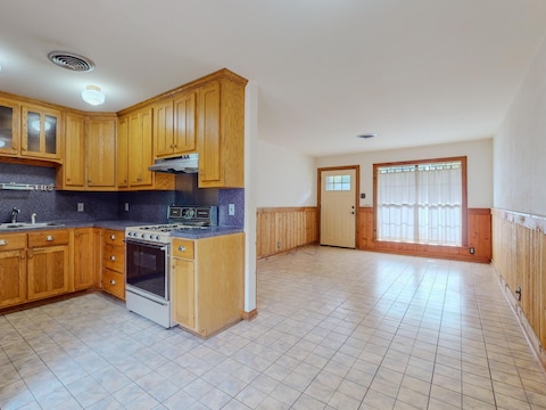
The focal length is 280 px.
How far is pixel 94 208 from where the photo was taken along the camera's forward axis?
3.88 m

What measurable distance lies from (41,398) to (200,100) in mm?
2584

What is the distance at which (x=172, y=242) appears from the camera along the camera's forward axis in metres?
2.48

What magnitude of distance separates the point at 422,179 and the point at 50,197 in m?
6.78

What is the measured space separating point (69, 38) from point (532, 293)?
13.5 ft

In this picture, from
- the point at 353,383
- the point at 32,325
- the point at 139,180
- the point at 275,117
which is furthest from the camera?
the point at 275,117

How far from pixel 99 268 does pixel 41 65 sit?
89.6 inches

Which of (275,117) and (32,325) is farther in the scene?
(275,117)

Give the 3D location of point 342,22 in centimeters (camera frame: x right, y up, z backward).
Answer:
(45, 122, -196)

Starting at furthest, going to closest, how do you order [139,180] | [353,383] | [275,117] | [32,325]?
[275,117] → [139,180] → [32,325] → [353,383]

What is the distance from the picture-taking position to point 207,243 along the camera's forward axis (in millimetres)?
2399

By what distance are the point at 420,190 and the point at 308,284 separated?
3764 millimetres

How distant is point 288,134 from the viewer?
5.14 metres

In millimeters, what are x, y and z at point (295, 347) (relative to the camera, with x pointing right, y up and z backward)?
(160, -1148, -2310)

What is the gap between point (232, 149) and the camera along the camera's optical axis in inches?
105

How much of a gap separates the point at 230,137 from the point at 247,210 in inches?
28.5

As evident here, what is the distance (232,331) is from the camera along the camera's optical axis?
2.54 m

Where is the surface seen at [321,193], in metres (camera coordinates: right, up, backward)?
(1.19, 0.31, -7.57)

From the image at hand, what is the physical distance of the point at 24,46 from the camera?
1949 mm

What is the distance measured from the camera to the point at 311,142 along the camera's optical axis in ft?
19.2

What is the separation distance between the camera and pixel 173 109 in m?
2.98

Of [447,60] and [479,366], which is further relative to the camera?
[447,60]

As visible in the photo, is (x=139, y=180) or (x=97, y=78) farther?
(x=139, y=180)
